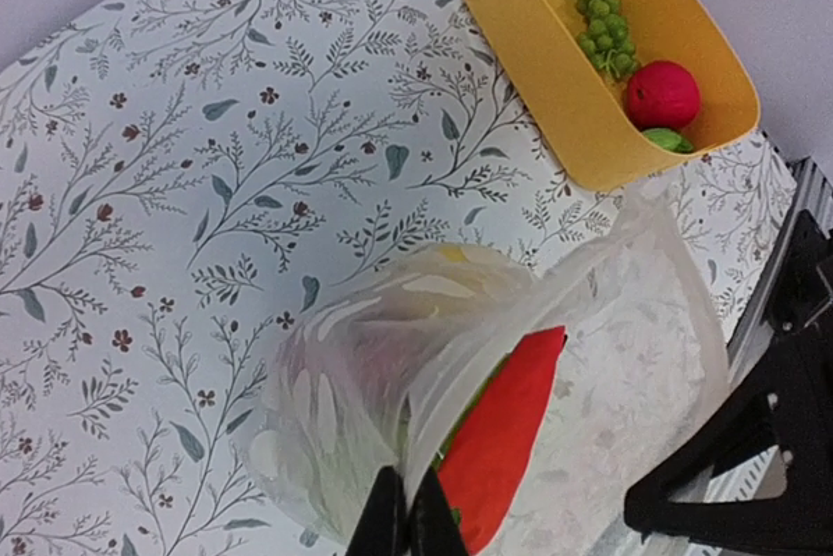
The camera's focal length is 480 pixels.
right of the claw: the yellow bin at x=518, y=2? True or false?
true
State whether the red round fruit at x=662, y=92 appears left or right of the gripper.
right
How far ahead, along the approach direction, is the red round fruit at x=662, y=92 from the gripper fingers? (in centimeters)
36.7 cm
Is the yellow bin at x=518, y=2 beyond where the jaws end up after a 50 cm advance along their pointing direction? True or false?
false
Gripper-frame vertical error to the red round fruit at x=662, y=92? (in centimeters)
up: 4.7 cm
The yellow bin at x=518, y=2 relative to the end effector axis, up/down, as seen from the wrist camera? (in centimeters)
up: 11.7 cm
